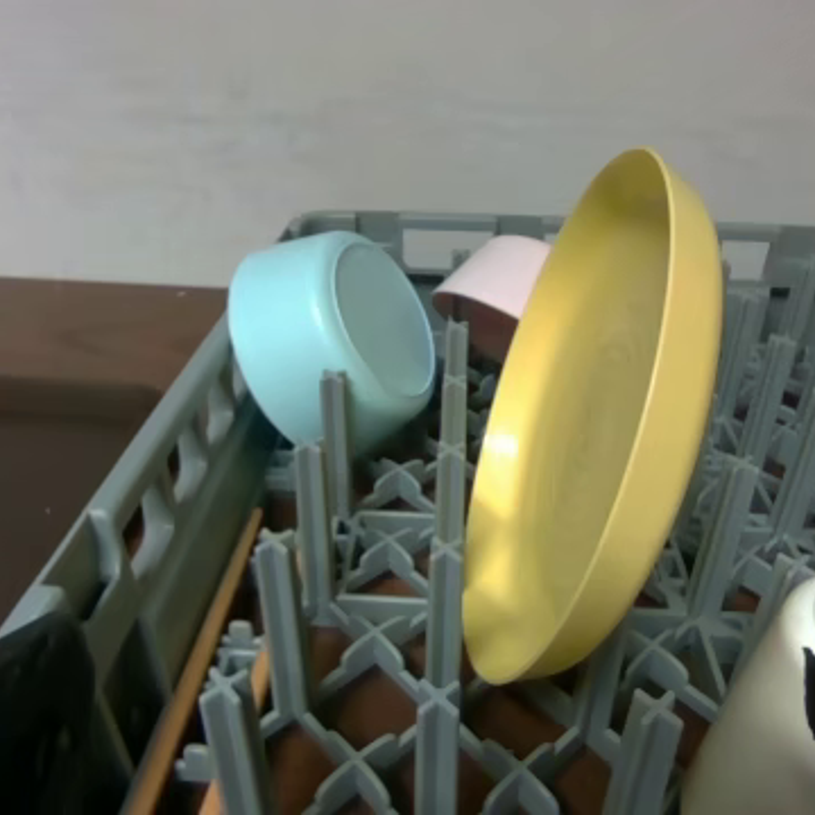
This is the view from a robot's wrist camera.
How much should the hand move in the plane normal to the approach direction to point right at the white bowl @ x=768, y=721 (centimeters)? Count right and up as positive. (8.3, -7.9)
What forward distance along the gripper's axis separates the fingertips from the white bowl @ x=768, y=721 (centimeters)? 6.4
